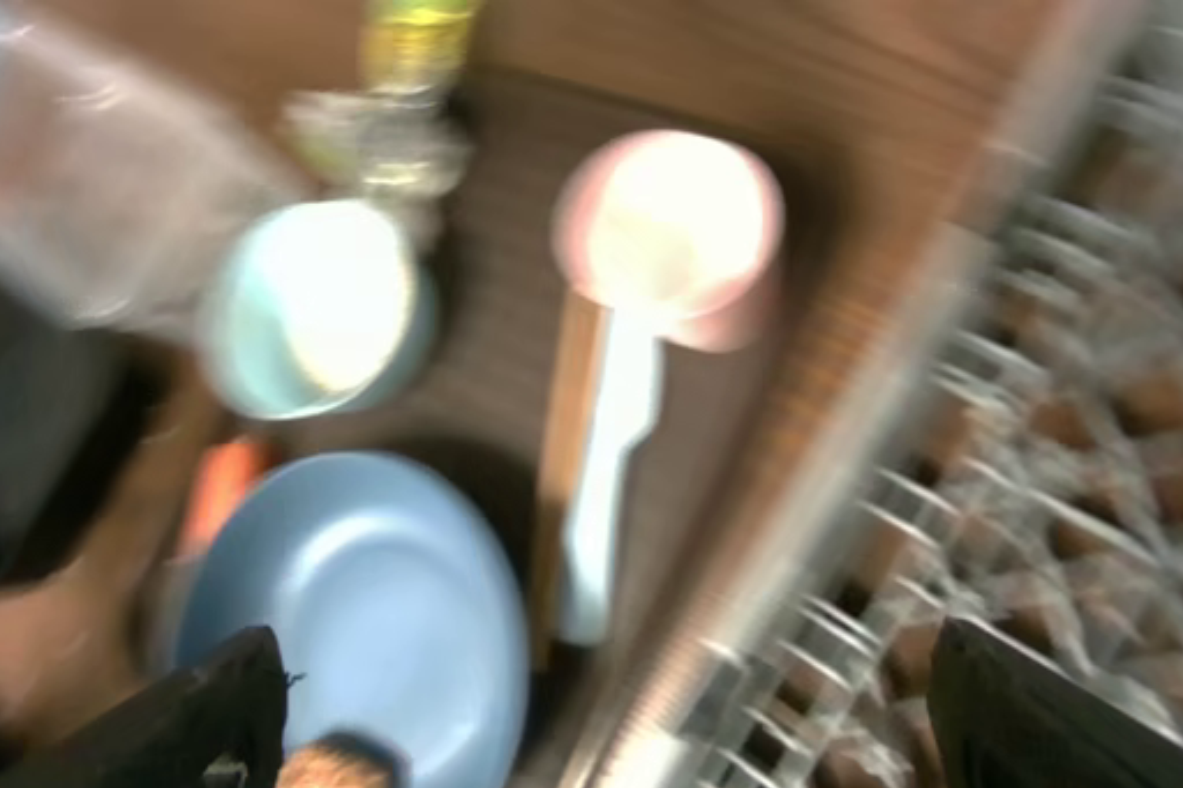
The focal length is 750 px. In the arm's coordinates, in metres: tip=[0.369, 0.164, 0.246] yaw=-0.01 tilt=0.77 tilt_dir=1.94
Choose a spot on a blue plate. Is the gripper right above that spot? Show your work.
Blue plate: at (354, 562)
Going straight down, the gripper lands at: (805, 643)
Gap right in the picture ≈ -0.233 m
Gap up in the picture ≈ 0.038 m
Picture right, in the arm's axes = (cos(yaw), sin(yaw)) = (cos(-0.01), sin(-0.01)) = (1.000, -0.010)
Picture up, in the arm's axes = (-sin(yaw), cos(yaw)) = (0.010, 1.000)
Move = gap right × picture right + gap up × picture up = -0.233 × (1.000, -0.010) + 0.038 × (0.010, 1.000) = (-0.233, 0.040) m
New position = tip + move = (0.369, 0.164) + (-0.233, 0.040) = (0.136, 0.204) m
Length of the move = √((-0.233)² + 0.040²) = 0.236 m
Lined up (within 0.02 m)? 0.236 ≥ 0.02, so no
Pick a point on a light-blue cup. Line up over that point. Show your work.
Light-blue cup: at (262, 382)
Going straight down, the gripper lands at: (805, 643)
Gap right in the picture ≈ -0.286 m
Gap up in the picture ≈ 0.136 m
Picture right, in the arm's axes = (cos(yaw), sin(yaw)) = (cos(-0.01), sin(-0.01)) = (1.000, -0.010)
Picture up, in the arm's axes = (-sin(yaw), cos(yaw)) = (0.010, 1.000)
Move = gap right × picture right + gap up × picture up = -0.286 × (1.000, -0.010) + 0.136 × (0.010, 1.000) = (-0.285, 0.139) m
New position = tip + move = (0.369, 0.164) + (-0.285, 0.139) = (0.084, 0.303) m
Length of the move = √((-0.285)² + 0.139²) = 0.317 m
Lined up to begin with (within 0.02 m)? 0.317 ≥ 0.02, so no
